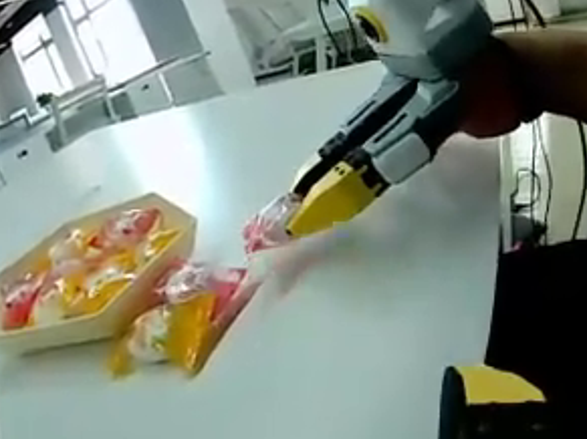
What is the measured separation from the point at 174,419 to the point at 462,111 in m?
0.236

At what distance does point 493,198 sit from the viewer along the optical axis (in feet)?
0.901

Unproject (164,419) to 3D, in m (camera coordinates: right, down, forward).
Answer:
(-0.062, 0.107, 0.197)

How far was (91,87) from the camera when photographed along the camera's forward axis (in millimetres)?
2591

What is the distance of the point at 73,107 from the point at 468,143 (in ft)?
9.387

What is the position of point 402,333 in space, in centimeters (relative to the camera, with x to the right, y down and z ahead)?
(5.7, 5.8, 20.7)

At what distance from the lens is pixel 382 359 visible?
197 millimetres

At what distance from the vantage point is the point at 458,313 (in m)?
0.204

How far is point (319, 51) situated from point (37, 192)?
182.1 centimetres

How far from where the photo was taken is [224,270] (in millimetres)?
284

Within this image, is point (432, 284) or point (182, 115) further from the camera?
point (182, 115)

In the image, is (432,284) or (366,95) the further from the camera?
(366,95)

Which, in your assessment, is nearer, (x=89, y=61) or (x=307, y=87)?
(x=307, y=87)

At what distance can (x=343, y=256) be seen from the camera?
0.281 meters

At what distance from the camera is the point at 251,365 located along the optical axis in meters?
0.219

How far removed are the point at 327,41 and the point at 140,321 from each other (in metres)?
2.230

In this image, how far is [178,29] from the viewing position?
379.2 centimetres

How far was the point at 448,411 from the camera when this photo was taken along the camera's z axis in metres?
0.092

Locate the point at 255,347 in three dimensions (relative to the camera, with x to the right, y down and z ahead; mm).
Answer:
(-20, 72, 232)

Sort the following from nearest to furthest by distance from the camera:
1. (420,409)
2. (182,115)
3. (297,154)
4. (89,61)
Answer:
(420,409)
(297,154)
(182,115)
(89,61)

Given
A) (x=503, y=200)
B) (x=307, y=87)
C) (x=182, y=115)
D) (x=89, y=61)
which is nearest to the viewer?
(x=503, y=200)

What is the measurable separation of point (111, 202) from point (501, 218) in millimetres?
476

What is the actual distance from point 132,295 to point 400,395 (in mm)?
181
